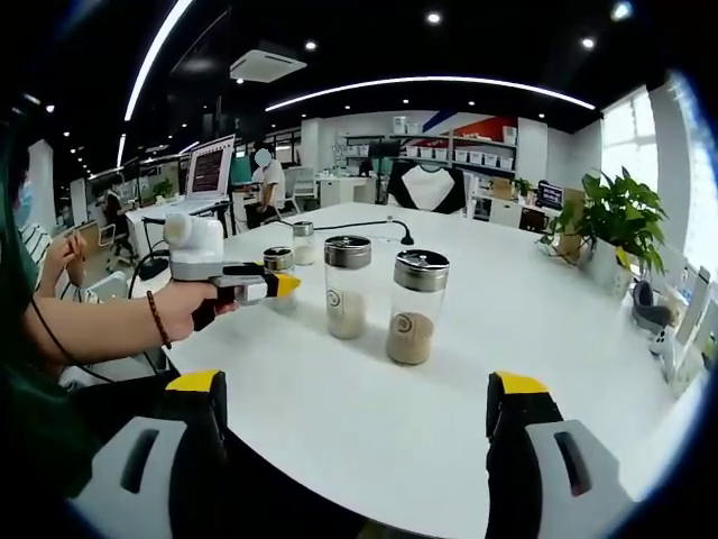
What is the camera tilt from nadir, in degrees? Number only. 65
